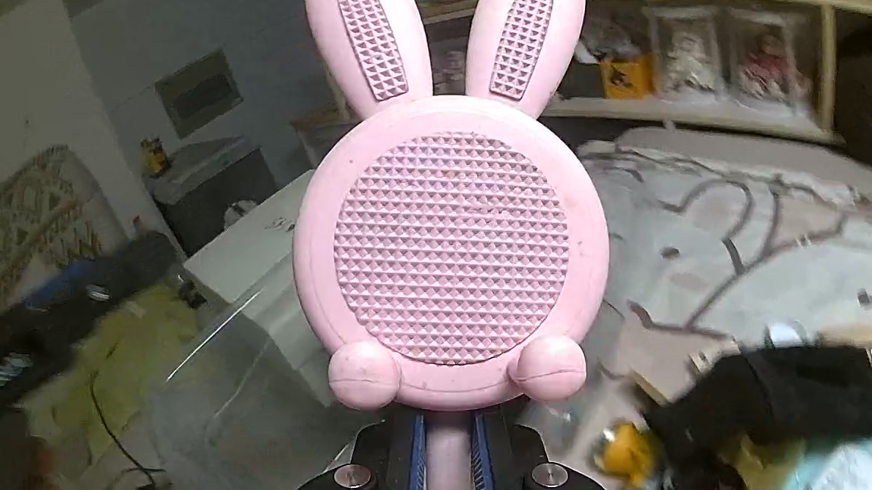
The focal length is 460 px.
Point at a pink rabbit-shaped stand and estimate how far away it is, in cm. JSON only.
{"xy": [450, 240], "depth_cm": 8.7}
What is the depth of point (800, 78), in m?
0.612
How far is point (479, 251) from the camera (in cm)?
8.8
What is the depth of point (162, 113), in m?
1.617
